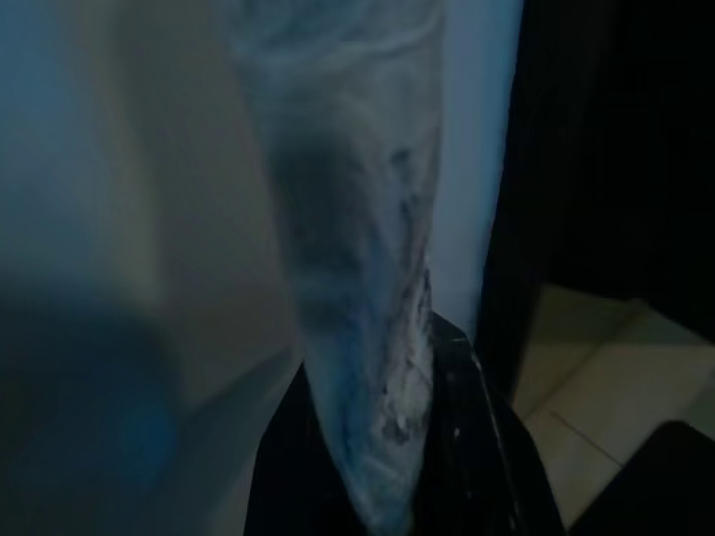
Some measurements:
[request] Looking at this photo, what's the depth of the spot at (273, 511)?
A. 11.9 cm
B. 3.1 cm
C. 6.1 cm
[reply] C
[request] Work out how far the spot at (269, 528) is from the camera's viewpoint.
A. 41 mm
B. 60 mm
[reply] B
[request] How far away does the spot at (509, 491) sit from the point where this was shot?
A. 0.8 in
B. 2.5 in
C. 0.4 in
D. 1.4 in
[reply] B
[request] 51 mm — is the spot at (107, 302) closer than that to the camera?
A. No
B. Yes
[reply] A
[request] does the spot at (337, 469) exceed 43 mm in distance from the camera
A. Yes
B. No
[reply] A
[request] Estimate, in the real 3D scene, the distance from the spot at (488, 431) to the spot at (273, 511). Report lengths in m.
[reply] 0.027 m
